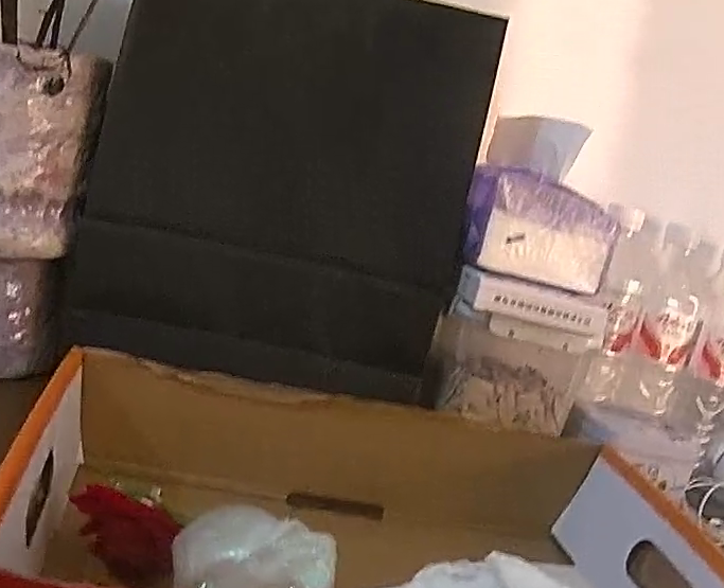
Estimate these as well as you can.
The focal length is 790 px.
proximity winner the point at (723, 203) vs the point at (269, 371)	point at (269, 371)
measured depth of the point at (340, 305) (cm)	55.2
depth of the point at (444, 424) (cm)	46.1
distance from camera to the point at (672, 85) (cm)	67.7
farthest of the point at (691, 350) and the point at (374, 242)	point at (691, 350)
3D dist the point at (340, 305) to the point at (444, 424) (cm)	13.0
